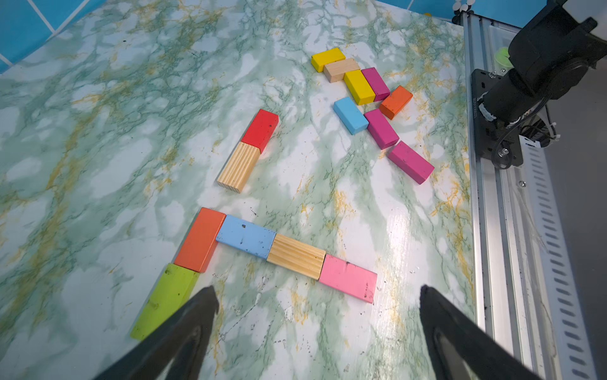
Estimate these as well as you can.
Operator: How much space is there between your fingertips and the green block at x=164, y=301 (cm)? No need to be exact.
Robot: 19 cm
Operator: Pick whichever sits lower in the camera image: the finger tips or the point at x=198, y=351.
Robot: The point at x=198, y=351
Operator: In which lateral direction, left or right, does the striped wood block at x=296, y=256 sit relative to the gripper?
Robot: Left
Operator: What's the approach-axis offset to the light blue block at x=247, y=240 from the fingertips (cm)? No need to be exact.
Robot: 12 cm
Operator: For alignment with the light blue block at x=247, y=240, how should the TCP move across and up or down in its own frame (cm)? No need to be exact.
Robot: 7 cm left, 8 cm down
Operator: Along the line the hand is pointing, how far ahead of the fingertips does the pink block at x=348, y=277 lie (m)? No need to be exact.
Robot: 0.10 m
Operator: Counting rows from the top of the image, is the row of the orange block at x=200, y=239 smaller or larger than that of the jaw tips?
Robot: Smaller
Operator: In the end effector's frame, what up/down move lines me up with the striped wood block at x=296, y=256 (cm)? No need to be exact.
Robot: 9 cm down
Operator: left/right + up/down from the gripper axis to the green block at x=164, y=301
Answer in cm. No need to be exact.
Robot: 14 cm left, 10 cm down
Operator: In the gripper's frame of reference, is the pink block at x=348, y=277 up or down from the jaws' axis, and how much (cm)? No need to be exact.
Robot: 10 cm down
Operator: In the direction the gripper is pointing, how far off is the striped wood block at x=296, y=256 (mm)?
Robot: 110 mm
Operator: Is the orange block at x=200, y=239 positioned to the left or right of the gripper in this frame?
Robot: Left
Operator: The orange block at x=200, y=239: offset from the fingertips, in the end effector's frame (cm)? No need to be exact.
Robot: 12 cm left, 7 cm down, 11 cm forward
